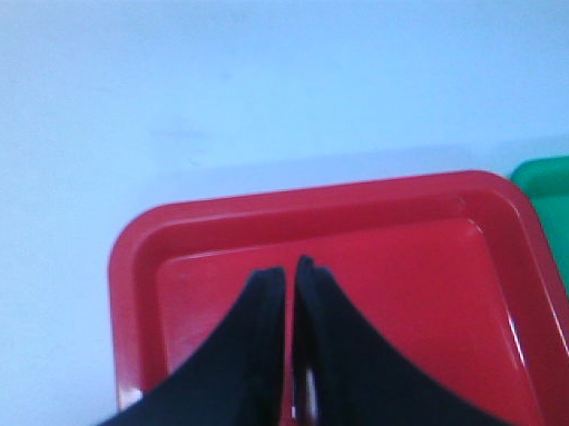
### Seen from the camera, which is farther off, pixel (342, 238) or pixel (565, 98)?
pixel (565, 98)

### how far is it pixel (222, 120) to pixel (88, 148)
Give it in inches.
3.4

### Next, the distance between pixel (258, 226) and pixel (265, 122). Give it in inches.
3.3

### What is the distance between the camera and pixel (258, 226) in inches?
12.9

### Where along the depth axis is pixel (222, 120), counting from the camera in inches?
14.5

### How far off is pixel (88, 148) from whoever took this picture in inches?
13.6

